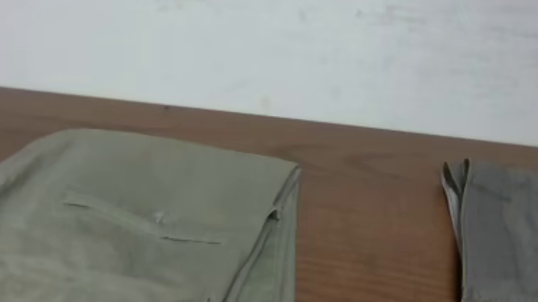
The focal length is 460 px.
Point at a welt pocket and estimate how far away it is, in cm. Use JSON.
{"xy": [169, 231], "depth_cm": 34.9}
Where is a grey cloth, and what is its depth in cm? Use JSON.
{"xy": [112, 244], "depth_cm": 32.5}
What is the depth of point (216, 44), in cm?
56.0
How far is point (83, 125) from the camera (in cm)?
54.4
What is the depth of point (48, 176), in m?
0.369
